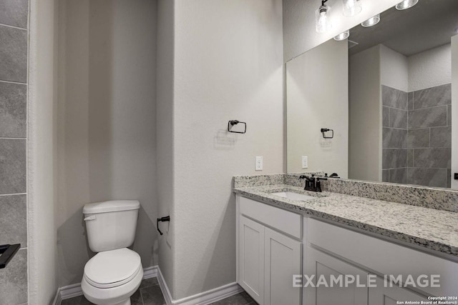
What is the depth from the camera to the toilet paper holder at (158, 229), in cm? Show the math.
Opposite edges: (162, 216), (162, 235)
Actual size across the view ≈ 14.7 cm
Size in the image = 235 − 216 = 19 px
Focal length ≈ 210 px
Depth = focal length × actual size ÷ size in the image = 210 × 14.7 ÷ 19 = 162.5 cm
